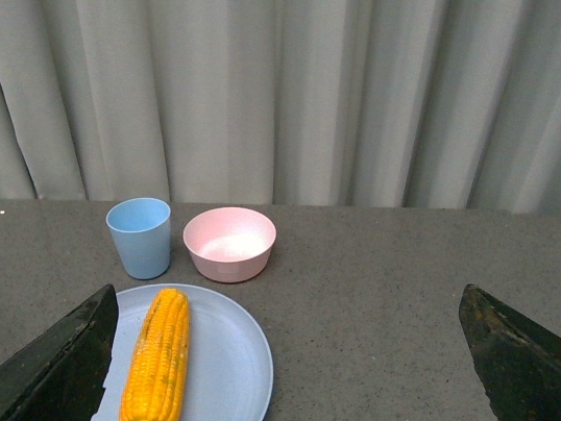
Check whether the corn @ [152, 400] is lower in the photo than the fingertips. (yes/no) yes
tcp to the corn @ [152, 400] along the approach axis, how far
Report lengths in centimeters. about 12.7cm
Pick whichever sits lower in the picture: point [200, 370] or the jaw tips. point [200, 370]
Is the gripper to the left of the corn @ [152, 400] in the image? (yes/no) no
